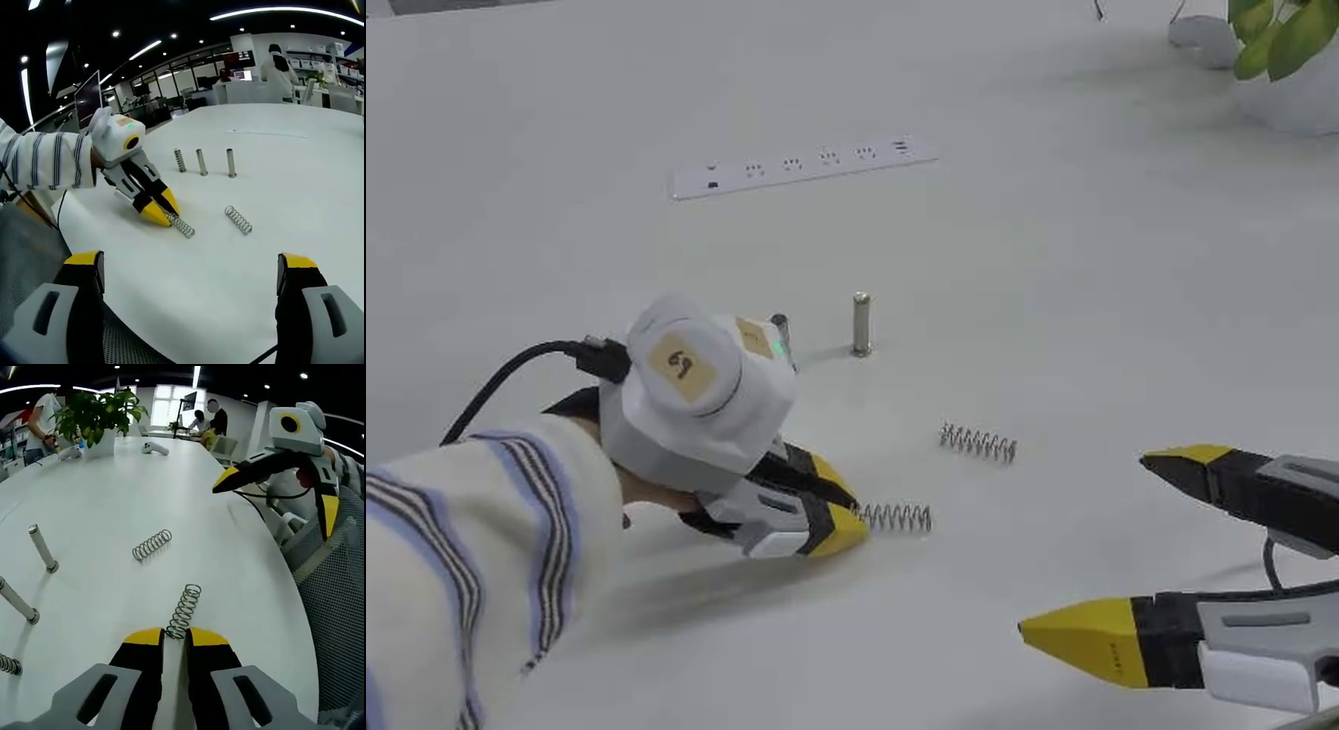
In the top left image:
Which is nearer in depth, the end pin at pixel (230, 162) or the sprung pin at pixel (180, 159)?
The end pin
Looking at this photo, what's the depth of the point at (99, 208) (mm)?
Roughly 357 millimeters
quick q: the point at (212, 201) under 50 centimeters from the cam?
Yes
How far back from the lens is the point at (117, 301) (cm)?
Roughly 15.7 centimeters
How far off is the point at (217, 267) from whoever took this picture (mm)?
Roughly 171 millimeters
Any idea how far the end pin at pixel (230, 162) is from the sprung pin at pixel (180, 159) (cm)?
Roughly 11.9 centimeters
